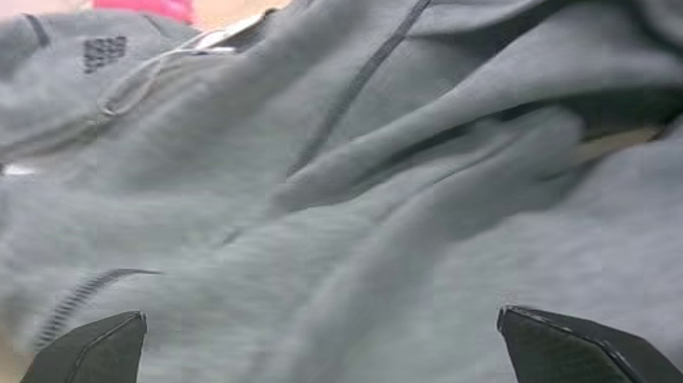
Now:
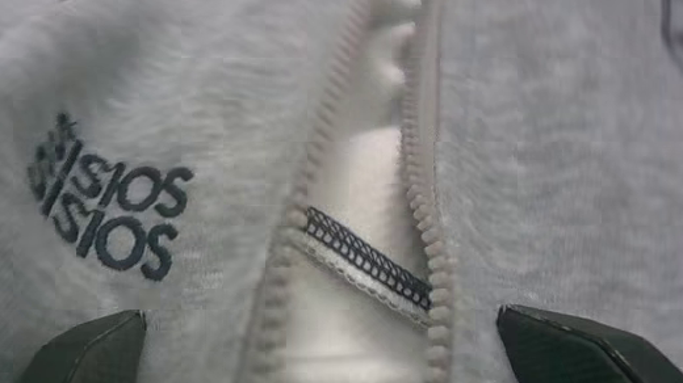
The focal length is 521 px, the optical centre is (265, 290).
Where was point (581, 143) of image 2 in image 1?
out of view
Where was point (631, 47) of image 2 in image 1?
out of view
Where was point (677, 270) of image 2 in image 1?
out of view
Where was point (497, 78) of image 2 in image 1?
out of view
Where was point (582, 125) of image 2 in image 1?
out of view
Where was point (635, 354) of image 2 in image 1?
on the gripper
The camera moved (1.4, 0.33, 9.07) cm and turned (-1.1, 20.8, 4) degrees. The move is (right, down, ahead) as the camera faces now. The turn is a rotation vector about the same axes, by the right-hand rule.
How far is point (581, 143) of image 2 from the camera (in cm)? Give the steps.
Same point in image 1: out of view, so can't triangulate
Estimated depth ≈ 12.1 cm
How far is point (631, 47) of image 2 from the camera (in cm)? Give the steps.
Same point in image 1: out of view, so can't triangulate
Estimated depth ≈ 13.3 cm
